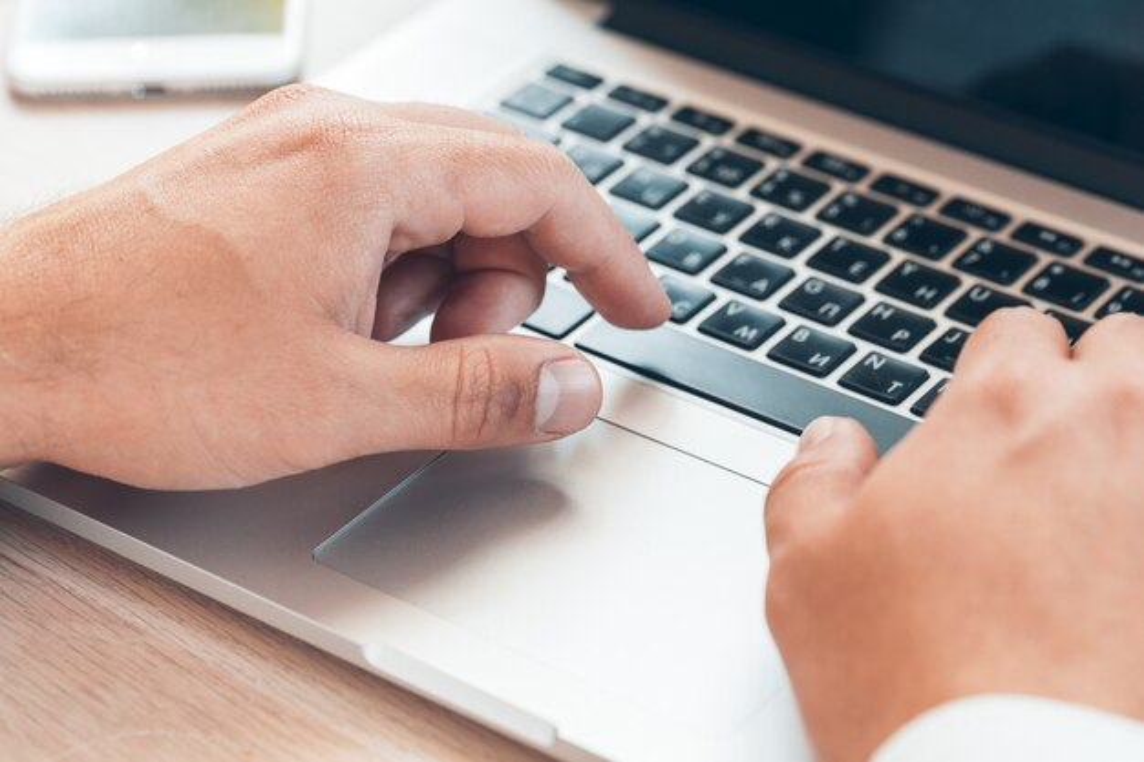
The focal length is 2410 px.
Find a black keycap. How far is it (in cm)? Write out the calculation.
Pixel: (739, 382)
Opposite edges: (585, 335), (907, 430)
Size in pixels = √((907 - 585)² + (430 - 335)²) = 336 px
Actual size ≈ 7.8 cm
Distance from the camera = focal length × actual size / size in pixels = 2410 × 7.8 / 336 = 55.9 cm
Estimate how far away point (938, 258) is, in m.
0.598
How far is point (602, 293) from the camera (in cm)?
55.8
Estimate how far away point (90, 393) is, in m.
0.501
